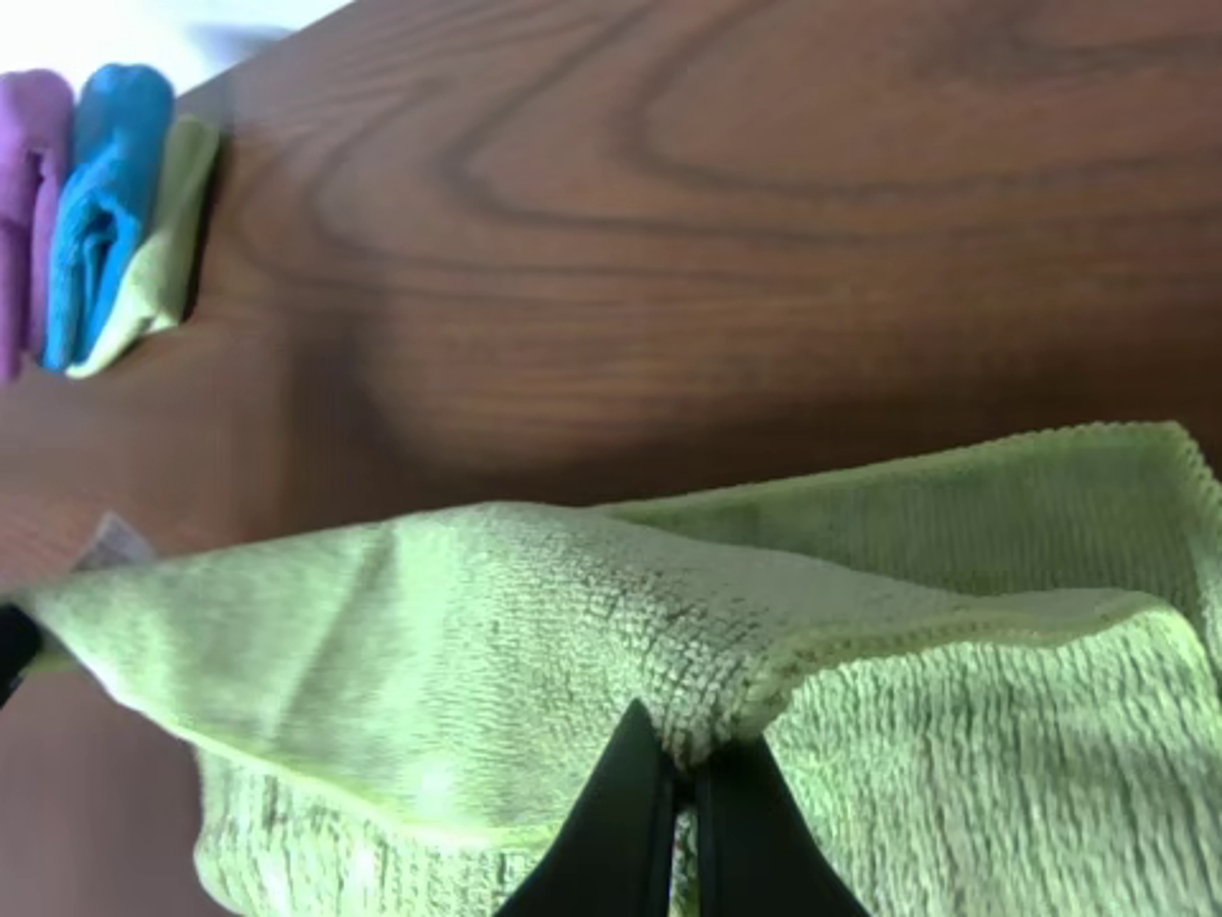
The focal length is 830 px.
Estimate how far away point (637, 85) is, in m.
0.25
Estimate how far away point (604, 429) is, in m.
0.23
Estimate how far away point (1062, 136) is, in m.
0.17
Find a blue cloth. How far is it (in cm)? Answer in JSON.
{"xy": [123, 110], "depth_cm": 43.8}
